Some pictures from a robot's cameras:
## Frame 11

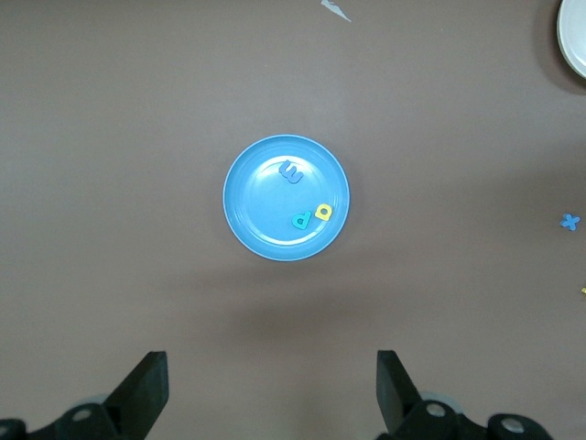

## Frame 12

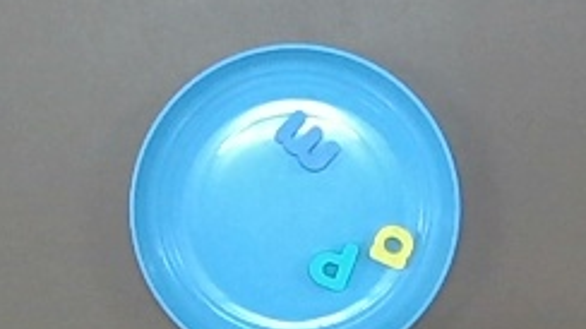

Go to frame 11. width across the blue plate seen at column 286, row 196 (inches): 7.9
